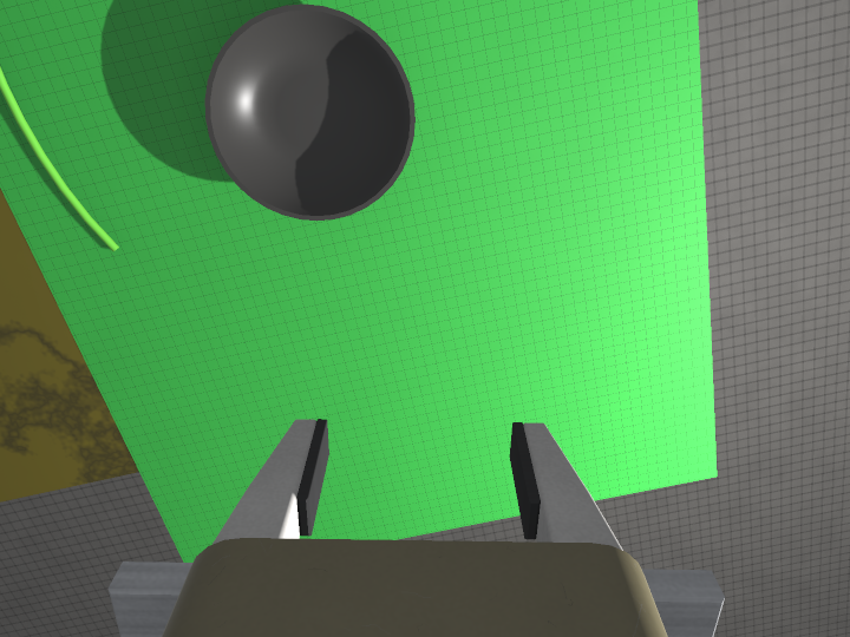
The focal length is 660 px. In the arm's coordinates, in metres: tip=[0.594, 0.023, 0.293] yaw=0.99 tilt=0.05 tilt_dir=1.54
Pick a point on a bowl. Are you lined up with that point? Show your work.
Bowl: pixel (309, 112)
Spot straight below the gripper: (405, 166)
Gap right in the picture: about -0.059 m
Gap up in the picture: about 0.033 m
Picture right, in the arm's axes = (cos(yaw), sin(yaw)) = (cos(0.99), sin(0.99)) = (0.549, 0.836)
Picture up, in the arm's axes = (-sin(yaw), cos(yaw)) = (-0.836, 0.549)
Move = gap right * picture right + gap up * picture up = -0.059 * (0.549, 0.836) + 0.033 * (-0.836, 0.549) = (-0.060, -0.031) m
Target = tip + move = (0.594, 0.023) + (-0.060, -0.031) = (0.534, -0.008) m
Distance to move = sqrt((-0.060)^2 + (-0.031)^2) = 0.068 m
Lined up (within 0.02 m)? 0.068 >= 0.02, so no
